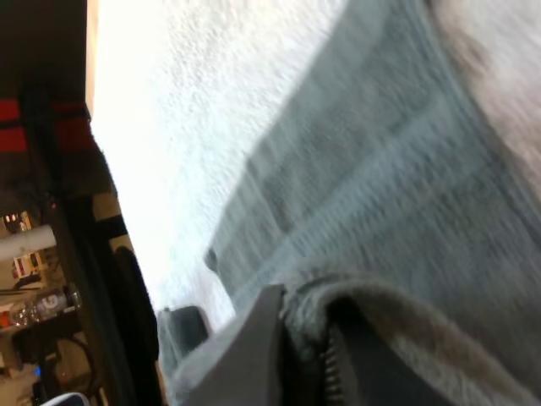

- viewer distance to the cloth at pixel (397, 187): 172 millimetres
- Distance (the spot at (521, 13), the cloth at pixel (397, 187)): 64 millimetres
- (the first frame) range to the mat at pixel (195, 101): 326 millimetres
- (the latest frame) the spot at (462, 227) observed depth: 155 millimetres
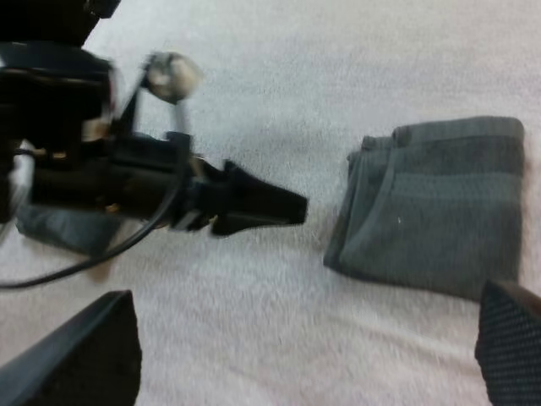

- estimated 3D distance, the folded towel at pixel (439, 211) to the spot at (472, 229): 33 millimetres
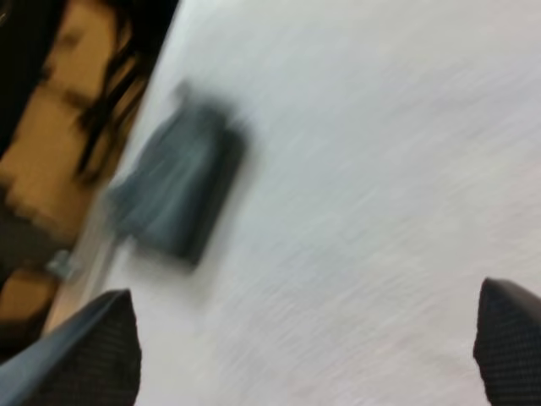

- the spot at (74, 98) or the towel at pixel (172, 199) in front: The towel at pixel (172, 199)
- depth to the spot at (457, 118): 376 millimetres
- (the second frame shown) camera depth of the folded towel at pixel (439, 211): 468 millimetres
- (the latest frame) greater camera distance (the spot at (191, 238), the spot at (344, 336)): The spot at (191, 238)
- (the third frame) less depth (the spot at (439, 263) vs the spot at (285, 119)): The spot at (439, 263)
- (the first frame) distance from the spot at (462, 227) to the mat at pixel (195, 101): 215 millimetres
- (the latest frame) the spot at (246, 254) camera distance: 486 millimetres
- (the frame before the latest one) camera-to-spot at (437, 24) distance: 566 millimetres
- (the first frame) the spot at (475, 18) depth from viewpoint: 137 millimetres
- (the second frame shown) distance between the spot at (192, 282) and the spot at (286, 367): 138 millimetres
